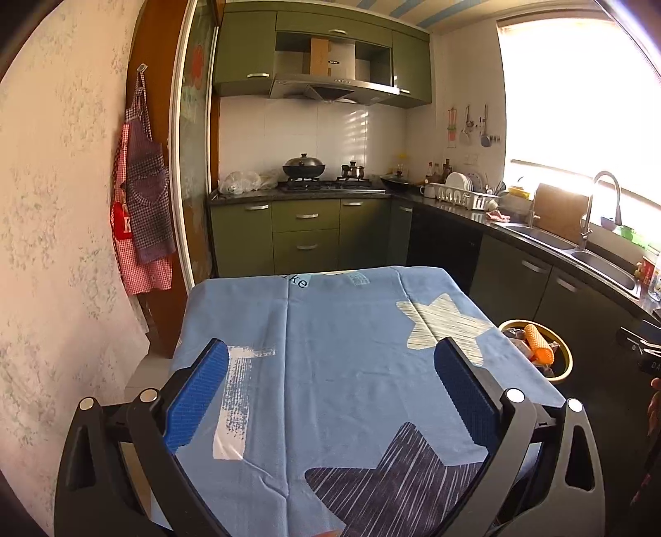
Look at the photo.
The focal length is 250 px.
Query: Point 400,362 or the hood seen at 331,89: which one is nearer the camera?
Result: point 400,362
Query: depth of point 152,374
Result: 3.5 feet
Query: Is point 210,175 less than 3 feet from the camera?
Result: no
Query: Is it the case that point 261,302 is closer to the camera than point 459,91?
Result: yes
